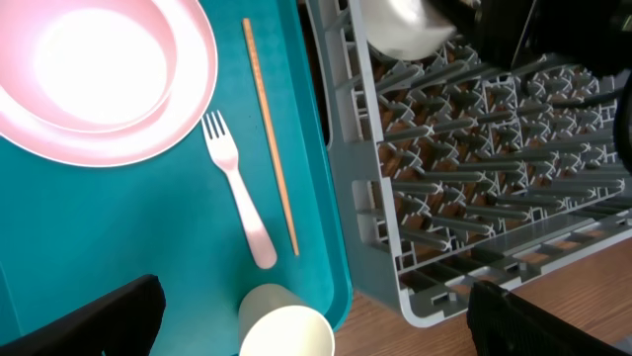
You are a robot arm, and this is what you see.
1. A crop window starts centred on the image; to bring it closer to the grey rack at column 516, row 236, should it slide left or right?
Right.
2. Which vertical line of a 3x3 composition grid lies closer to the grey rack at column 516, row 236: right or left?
Right.
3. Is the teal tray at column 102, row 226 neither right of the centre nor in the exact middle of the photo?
Yes.
